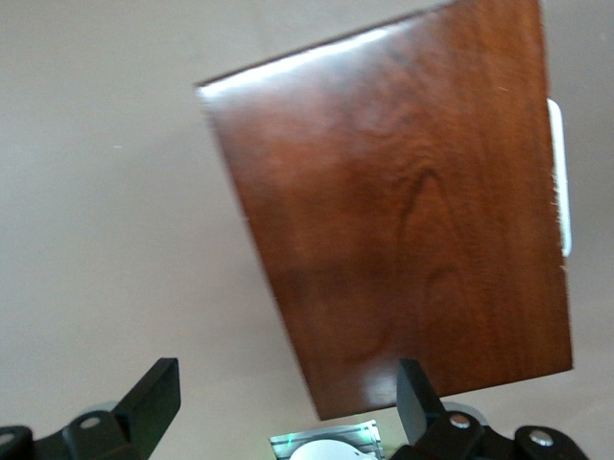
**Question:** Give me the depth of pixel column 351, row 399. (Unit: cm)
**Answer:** About 37.6 cm.

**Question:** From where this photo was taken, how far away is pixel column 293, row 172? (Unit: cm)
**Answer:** About 30.4 cm.

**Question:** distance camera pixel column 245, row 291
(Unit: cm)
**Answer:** About 57.0 cm.

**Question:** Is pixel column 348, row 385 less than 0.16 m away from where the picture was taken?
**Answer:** No.

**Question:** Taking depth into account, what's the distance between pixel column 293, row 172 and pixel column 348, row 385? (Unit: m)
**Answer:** About 0.219 m.

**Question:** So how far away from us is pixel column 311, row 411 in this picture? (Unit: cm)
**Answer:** About 63.2 cm.

